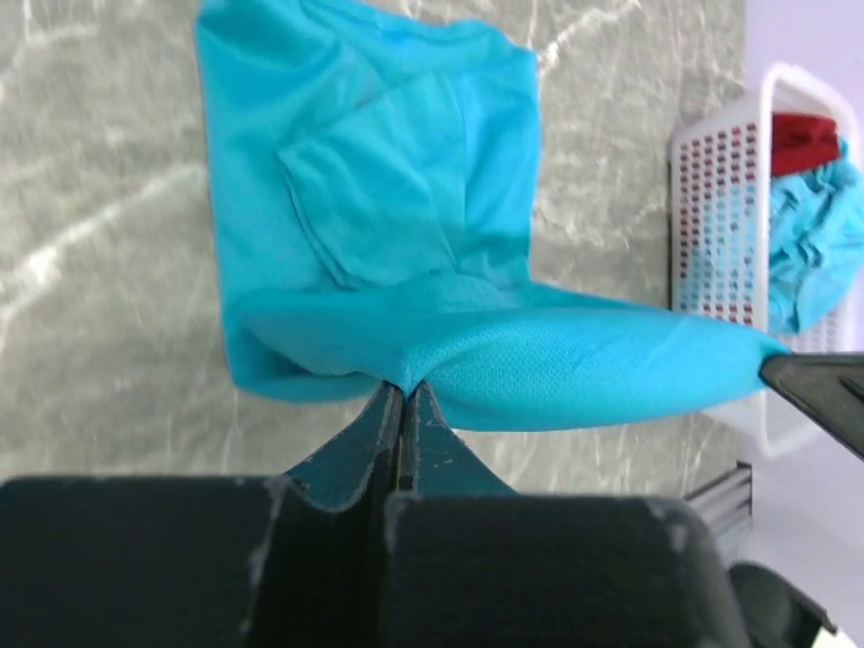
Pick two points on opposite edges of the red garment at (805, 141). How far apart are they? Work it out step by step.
Physical size ≈ 5.5 cm
Edge pixels: (805, 115), (805, 170)
Size in pixels = 170 - 115 = 55 px
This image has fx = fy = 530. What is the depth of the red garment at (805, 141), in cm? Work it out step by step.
Distance = focal length · physical size / size in pixels = 530 · 5.5 / 55 = 53.0 cm
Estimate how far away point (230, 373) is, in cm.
27.5
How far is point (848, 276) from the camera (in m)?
0.583
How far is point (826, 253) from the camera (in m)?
0.544
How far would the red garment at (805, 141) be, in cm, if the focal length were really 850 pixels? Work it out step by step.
Distance = focal length · physical size / size in pixels = 850 · 5.5 / 55 = 85.0 cm
